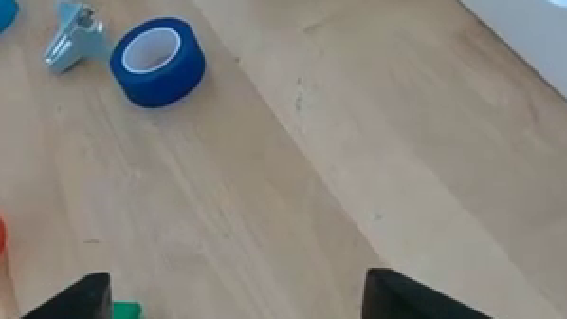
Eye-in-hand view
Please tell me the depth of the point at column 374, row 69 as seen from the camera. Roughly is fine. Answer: 0.38 metres
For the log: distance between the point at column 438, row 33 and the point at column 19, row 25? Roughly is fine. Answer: 0.35 metres
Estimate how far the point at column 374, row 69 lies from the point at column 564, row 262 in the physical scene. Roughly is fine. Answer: 0.15 metres
